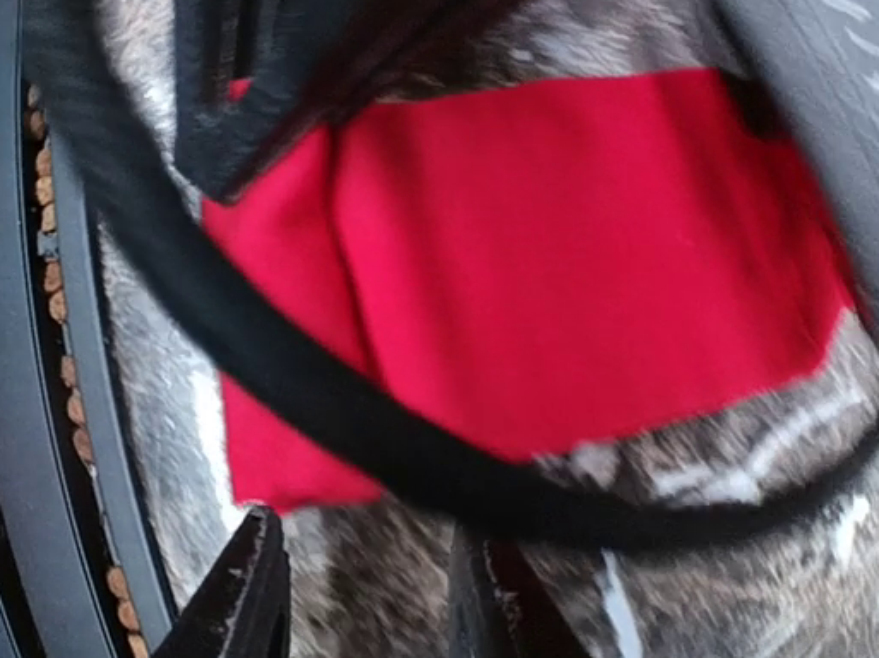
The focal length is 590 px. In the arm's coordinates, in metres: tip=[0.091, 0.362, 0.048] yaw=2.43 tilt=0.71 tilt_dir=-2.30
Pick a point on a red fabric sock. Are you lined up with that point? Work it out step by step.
Red fabric sock: at (561, 263)
Spot straight below the gripper: (370, 498)
Offset right in the picture ≈ 0.039 m
Offset up in the picture ≈ 0.047 m
Picture right, in the arm's axes = (cos(yaw), sin(yaw)) = (cos(2.43), sin(2.43)) = (-0.757, 0.653)
Picture up, in the arm's axes = (-sin(yaw), cos(yaw)) = (-0.653, -0.757)
Move = offset right * picture right + offset up * picture up = 0.039 * (-0.757, 0.653) + 0.047 * (-0.653, -0.757) = (-0.060, -0.010) m
Target = tip + move = (0.091, 0.362) + (-0.060, -0.010) = (0.031, 0.352) m
Distance to move = sqrt((-0.060)^2 + (-0.010)^2) = 0.061 m
Lined up (within 0.02 m)? 0.061 >= 0.02, so no
